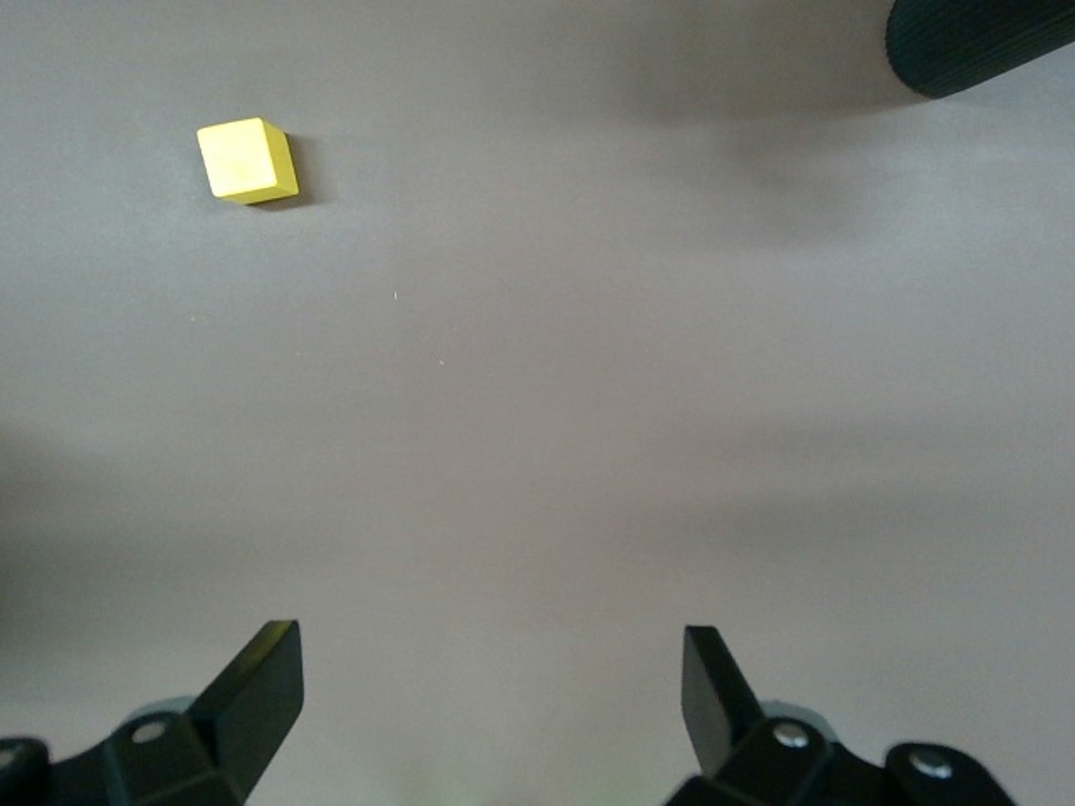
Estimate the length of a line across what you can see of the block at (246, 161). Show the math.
True span ≈ 6.2 cm
Edge pixels: (207, 171), (289, 152)
Apparent span = sqrt((289 - 207)^2 + (171 - 152)^2) = 84 px
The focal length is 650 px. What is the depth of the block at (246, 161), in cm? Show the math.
Distance = focal length * true span / apparent span = 650 * 6.2 / 84 = 48.0 cm
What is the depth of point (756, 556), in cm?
59.5
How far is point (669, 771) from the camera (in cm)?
64.0
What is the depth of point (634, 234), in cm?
53.7
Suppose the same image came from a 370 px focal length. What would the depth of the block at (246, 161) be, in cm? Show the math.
Distance = focal length * true span / apparent span = 370 * 6.2 / 84 = 27.3 cm
